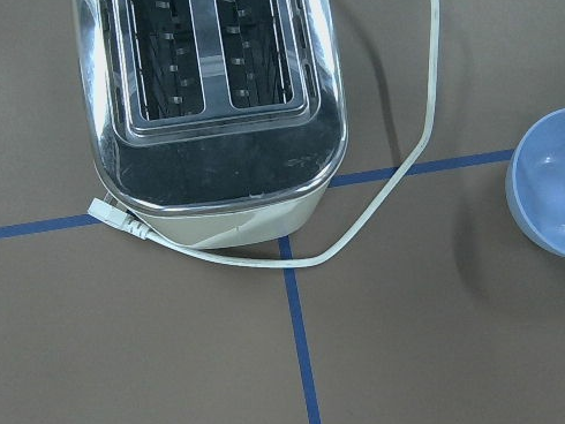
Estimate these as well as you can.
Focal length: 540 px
Is the point at (483,272) more in the foreground than the chrome toaster at (209,82)?
1. No
2. Yes
1
How far from the camera would you say the point at (325,192) is?
1. 809 mm
2. 494 mm
2
The point at (447,395) — depth?
1. 289 mm
2. 745 mm
3. 1197 mm
4. 464 mm
4
The point at (123,68) or the point at (197,272), which one's closer?
1. the point at (123,68)
2. the point at (197,272)
1
